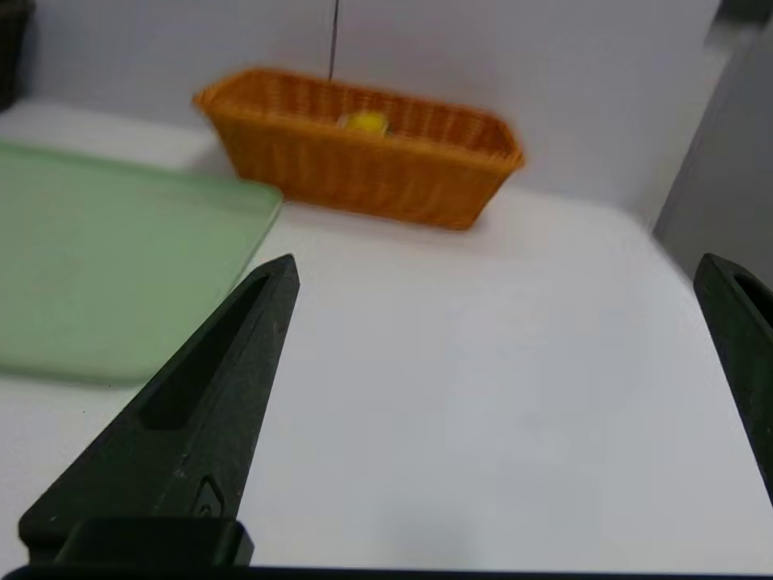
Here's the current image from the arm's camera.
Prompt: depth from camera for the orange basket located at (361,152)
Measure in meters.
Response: 0.437 m.

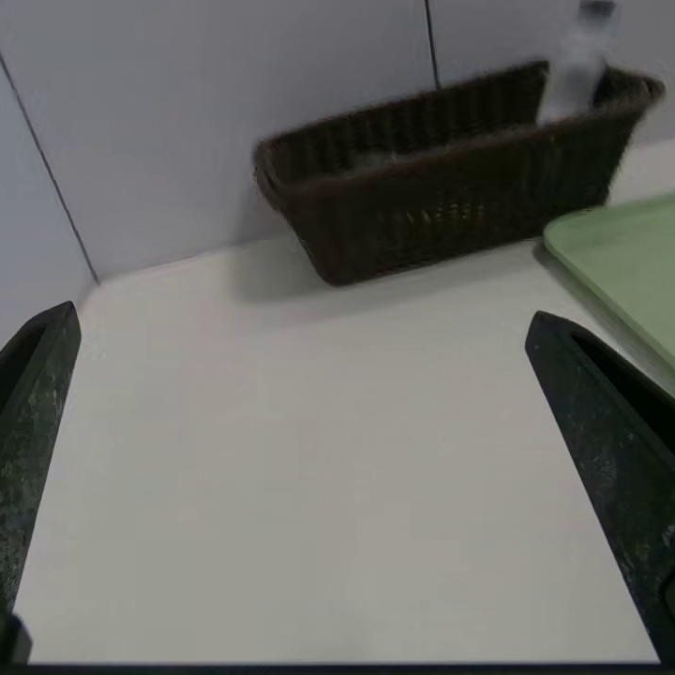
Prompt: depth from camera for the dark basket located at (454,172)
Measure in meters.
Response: 0.430 m.

